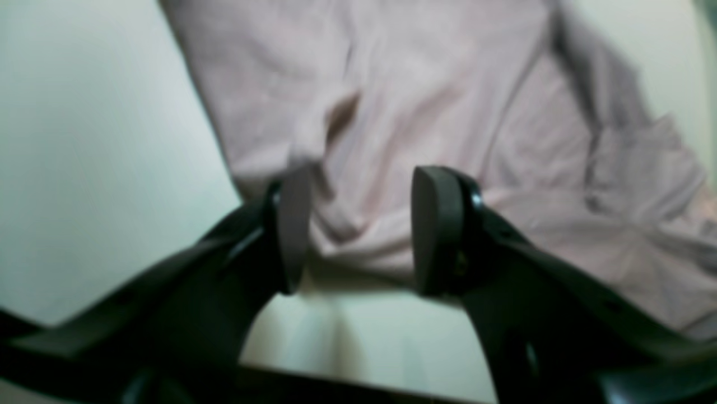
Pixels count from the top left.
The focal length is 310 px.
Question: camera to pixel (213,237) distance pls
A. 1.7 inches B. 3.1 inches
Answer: B.

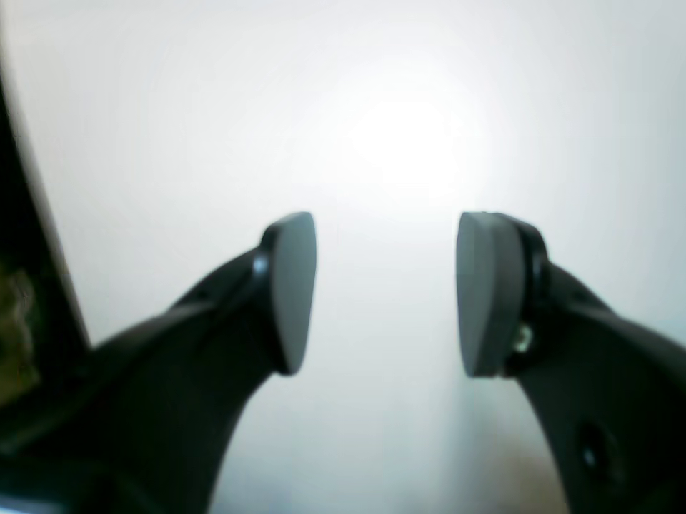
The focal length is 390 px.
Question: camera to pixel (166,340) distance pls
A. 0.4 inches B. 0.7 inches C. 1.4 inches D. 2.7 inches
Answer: D.

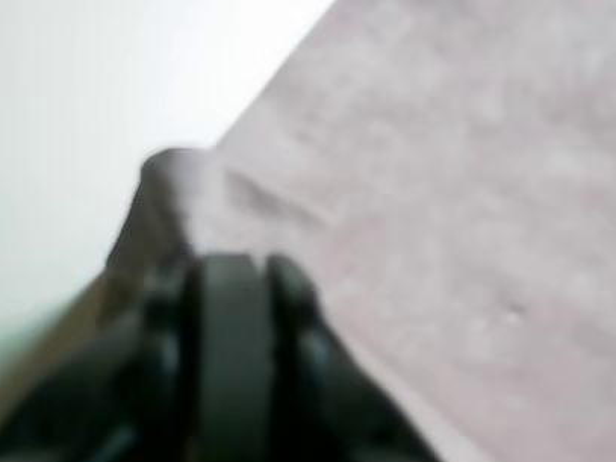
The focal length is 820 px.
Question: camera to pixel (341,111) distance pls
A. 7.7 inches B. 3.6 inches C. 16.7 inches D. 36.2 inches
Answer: A.

